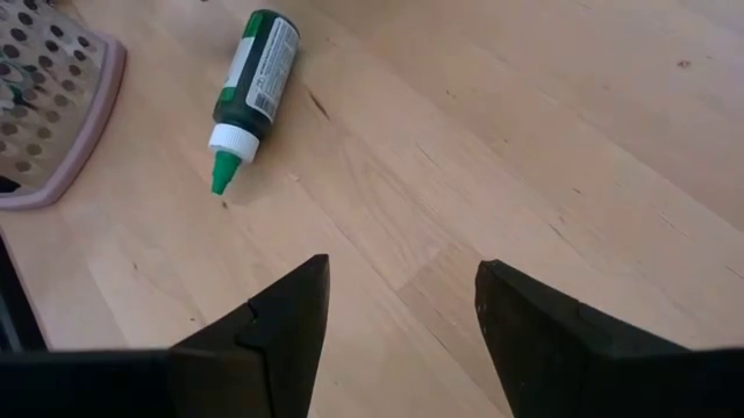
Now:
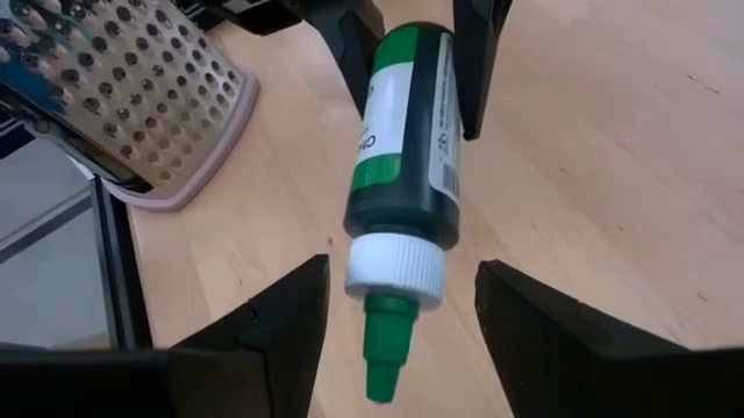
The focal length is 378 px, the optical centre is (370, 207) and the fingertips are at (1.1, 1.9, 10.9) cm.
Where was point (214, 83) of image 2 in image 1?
[60, 51]
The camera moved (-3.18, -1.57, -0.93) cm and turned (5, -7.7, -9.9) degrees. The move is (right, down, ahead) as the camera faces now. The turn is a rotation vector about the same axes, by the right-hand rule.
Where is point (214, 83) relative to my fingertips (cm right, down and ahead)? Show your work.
Match in image 1: (60, 51)
Lens distortion: small
Corrected for the turn = (60, 51) rotated by (-5, 7.7, 9.9) degrees = (169, 59)
Shift in x = 169 - 214 = -45 px
Pixels from centre = 169 - 370 = -201 px
Depth = (focal length * move right - pixels from centre * move ahead) / shift = (378 * (-3.18) - (-201) * (-0.93)) / (-45) = (-1202.04 - 186.93) / (-45) = -1388.97 / (-45) = 30.9 cm
Right of the camera = (x - centre x) * depth / focal length = (214 - 370) * 30.9 / 378 = -12.8 cm
Down from the camera = (y - centre y) * depth / focal length = (83 - 207) * 30.9 / 378 = -10.1 cm
From the fingertips = (right, down, depth) - fingertips = (-12.8, -10.1, 30.9) - (1.1, 1.9, 10.9) = (-13.9, -12.0, 20.0) cm
Between the fingers? no
